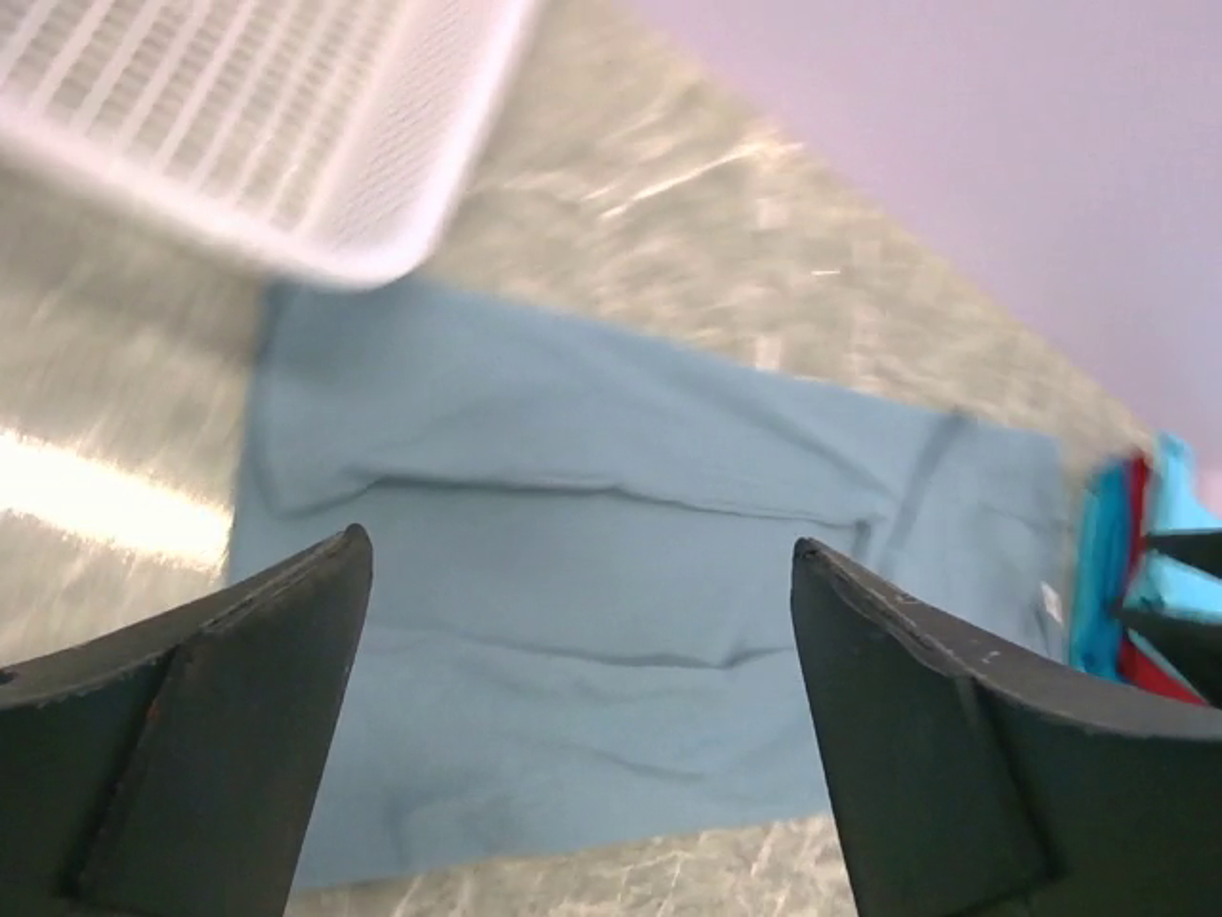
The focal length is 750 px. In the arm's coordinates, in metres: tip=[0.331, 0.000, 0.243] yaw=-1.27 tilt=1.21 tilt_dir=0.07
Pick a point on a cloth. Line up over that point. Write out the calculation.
Cloth: pixel (587, 497)
Where the gripper would land: (328, 612)
Offset right in the picture ≈ 0.130 m
Offset up in the picture ≈ 0.069 m
Picture right, in the arm's axes = (cos(yaw), sin(yaw)) = (cos(-1.27), sin(-1.27)) = (0.296, -0.955)
Picture up, in the arm's axes = (-sin(yaw), cos(yaw)) = (0.955, 0.296)
Move = offset right × picture right + offset up × picture up = 0.130 × (0.296, -0.955) + 0.069 × (0.955, 0.296) = (0.104, -0.104) m
Target = tip + move = (0.331, 0.000) + (0.104, -0.104) = (0.435, -0.104) m
Length of the move = √(0.104² + (-0.104)²) = 0.147 m
Lined up to begin with (within 0.02 m)? 0.147 ≥ 0.02, so no
